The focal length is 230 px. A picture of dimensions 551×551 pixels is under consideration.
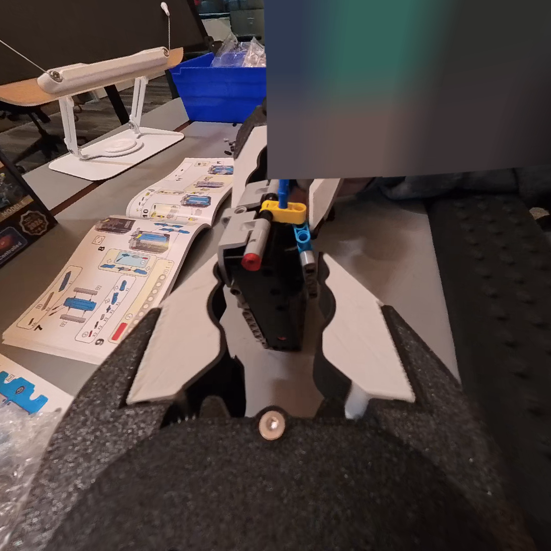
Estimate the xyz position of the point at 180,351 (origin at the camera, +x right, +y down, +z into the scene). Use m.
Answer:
(-0.030, 0.024, 0.073)

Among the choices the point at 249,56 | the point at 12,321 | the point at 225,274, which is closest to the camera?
the point at 225,274

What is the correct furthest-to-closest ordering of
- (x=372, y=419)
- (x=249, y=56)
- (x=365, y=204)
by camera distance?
(x=249, y=56) > (x=365, y=204) > (x=372, y=419)

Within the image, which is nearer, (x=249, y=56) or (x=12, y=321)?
(x=12, y=321)

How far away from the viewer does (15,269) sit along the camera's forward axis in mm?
264

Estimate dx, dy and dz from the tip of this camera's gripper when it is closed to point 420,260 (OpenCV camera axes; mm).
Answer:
(153, -1, 90)

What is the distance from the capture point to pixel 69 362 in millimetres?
190

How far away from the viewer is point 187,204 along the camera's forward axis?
12.20 inches

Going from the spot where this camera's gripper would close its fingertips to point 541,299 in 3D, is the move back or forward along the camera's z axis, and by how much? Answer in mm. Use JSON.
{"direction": "forward", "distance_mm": 30}

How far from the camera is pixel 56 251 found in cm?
28.0

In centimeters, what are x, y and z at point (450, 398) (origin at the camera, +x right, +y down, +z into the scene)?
(4.6, 3.2, 6.1)

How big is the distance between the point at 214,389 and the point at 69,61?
18.43 inches

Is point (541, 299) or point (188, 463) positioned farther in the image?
point (541, 299)

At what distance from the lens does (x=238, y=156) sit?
17.8 cm

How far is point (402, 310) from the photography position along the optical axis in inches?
8.07

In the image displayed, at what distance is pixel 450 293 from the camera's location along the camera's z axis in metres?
0.208

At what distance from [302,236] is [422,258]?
0.186 metres

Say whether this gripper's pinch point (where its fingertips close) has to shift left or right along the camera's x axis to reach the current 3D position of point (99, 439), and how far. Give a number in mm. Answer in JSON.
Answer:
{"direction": "left", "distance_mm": 40}

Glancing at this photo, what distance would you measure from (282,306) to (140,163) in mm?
457

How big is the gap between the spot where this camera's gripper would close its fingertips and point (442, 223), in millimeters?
220

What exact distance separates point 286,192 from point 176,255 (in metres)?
0.171

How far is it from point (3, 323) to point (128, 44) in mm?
429

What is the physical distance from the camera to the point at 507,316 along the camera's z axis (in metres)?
0.175

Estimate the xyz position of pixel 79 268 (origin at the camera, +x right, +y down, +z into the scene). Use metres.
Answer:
(-0.209, -0.007, 0.246)

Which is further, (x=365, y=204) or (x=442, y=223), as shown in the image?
(x=365, y=204)

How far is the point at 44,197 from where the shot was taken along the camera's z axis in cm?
36.6

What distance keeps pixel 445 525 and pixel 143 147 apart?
60.4 centimetres
